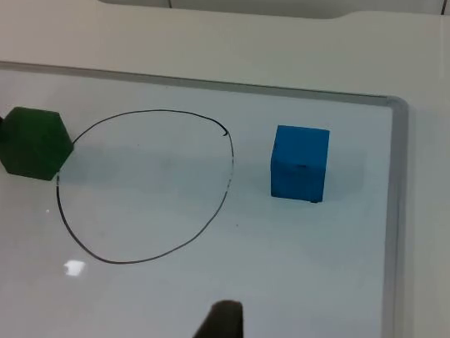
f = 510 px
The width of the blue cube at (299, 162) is 5 centimetres.
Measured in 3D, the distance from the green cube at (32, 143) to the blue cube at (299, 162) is 25 centimetres.
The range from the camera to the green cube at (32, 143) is 48 centimetres.
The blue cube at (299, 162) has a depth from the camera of 44 centimetres.
